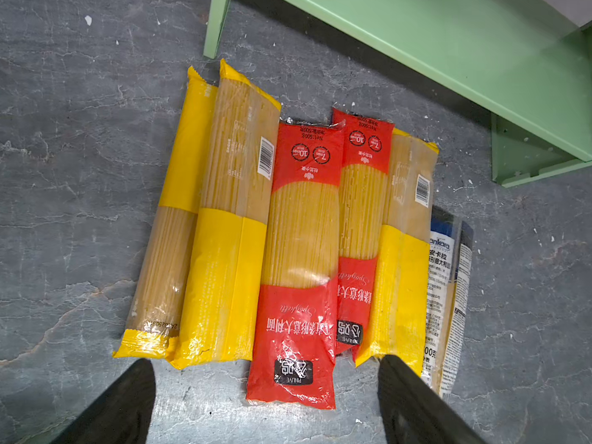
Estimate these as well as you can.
To be level with the long yellow plastic spaghetti bag at pixel (215, 337), the gripper must still advance 11.3 centimetres.
In the photo, the long yellow plastic spaghetti bag at pixel (215, 337) is found to the left of the gripper.
The lateral correction needed for the red pack at pixel (295, 331) is to the right.
Along the gripper's pointing direction, the red pack at pixel (295, 331) lies ahead of the fingertips by 13.9 centimetres.
